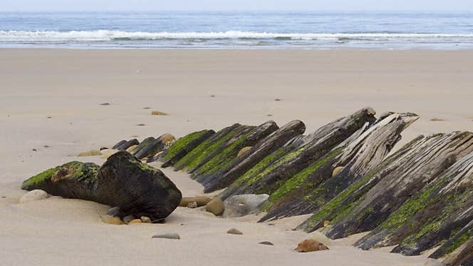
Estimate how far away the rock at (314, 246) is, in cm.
482.0
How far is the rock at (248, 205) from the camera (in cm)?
627.7
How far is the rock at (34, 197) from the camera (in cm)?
615.2
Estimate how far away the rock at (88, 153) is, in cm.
873.4
